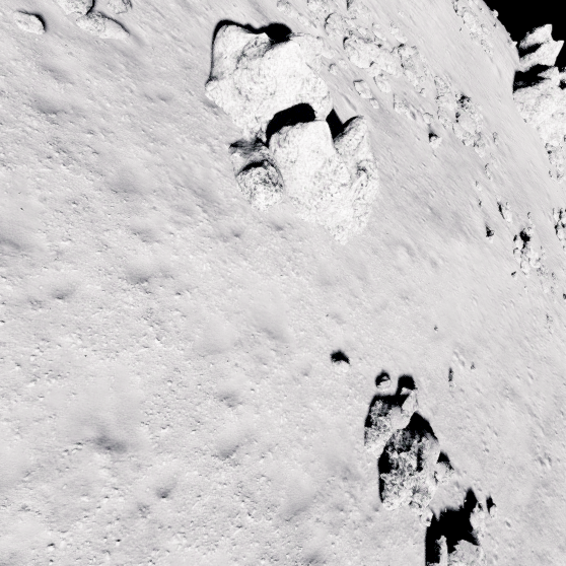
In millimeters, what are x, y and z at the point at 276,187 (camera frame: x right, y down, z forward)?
(-176, -2711, 9441)

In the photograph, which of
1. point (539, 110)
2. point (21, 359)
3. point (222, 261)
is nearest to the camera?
point (21, 359)

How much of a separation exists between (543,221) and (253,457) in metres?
26.9

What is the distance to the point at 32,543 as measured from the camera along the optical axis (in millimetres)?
4831

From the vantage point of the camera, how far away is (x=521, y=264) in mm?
18934

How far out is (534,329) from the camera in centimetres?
1815

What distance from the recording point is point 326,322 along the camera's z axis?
9668 mm

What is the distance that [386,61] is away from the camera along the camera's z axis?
16148 millimetres

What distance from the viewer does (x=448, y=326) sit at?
13.3 meters

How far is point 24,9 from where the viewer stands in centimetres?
791

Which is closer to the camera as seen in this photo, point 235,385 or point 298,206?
point 235,385

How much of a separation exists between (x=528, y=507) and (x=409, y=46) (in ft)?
75.5

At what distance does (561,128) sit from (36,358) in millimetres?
38562

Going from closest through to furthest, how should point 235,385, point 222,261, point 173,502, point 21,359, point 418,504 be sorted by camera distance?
point 21,359 < point 173,502 < point 235,385 < point 222,261 < point 418,504

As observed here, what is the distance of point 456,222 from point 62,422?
17368 mm

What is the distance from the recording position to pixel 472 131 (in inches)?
771

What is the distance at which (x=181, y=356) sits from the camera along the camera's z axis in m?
7.01

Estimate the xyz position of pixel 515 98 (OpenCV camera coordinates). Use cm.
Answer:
(1849, -1453, 2589)

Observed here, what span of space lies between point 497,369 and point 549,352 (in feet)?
23.0

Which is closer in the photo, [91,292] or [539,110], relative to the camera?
[91,292]

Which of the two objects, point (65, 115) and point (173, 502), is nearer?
point (173, 502)

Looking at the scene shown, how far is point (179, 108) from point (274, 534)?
35.8 feet

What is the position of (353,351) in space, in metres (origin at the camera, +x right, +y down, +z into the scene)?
(2.20, 2.15, 9.92)
